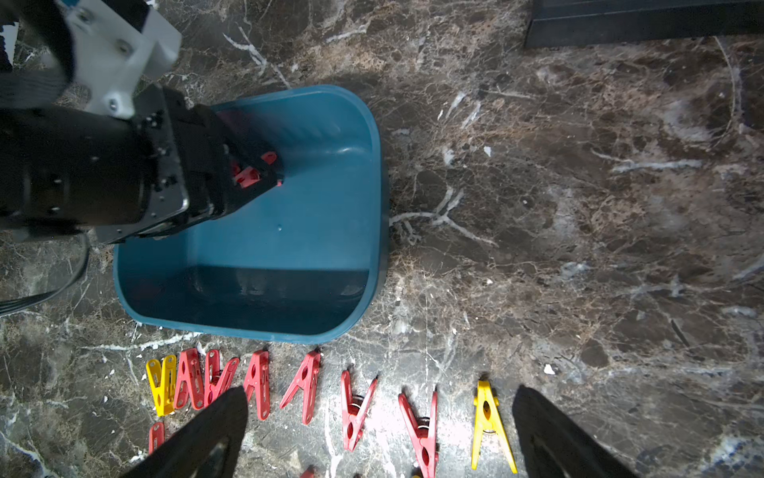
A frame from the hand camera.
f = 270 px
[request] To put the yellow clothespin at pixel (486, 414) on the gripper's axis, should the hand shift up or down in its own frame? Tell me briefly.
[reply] The gripper should go down.
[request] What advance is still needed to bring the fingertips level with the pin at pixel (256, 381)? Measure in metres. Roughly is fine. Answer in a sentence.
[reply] The axial distance from the jaws to the pin at pixel (256, 381) is 0.11 m.
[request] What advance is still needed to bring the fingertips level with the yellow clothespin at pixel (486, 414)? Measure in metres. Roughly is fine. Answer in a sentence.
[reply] The axial distance from the jaws to the yellow clothespin at pixel (486, 414) is 0.06 m.
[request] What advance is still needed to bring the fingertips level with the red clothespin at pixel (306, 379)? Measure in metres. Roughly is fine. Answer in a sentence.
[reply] The axial distance from the jaws to the red clothespin at pixel (306, 379) is 0.10 m.
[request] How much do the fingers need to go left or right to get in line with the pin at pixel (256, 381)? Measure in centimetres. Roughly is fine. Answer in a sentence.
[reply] To be in line with the pin at pixel (256, 381), the fingertips should slide 11 cm to the left.
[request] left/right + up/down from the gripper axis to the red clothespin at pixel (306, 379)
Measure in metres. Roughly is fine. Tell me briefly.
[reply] You'd move 0.06 m to the left and 0.11 m down.
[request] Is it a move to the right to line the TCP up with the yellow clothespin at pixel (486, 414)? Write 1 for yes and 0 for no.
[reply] 1
